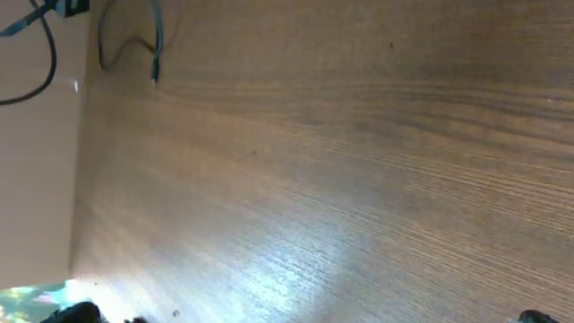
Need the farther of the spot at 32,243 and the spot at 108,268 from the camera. The spot at 32,243
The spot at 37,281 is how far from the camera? 86.9 centimetres
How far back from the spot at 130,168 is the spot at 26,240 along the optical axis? 18.0 centimetres
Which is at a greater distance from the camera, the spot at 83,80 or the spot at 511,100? The spot at 83,80
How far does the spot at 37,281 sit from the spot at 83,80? 41.1 centimetres
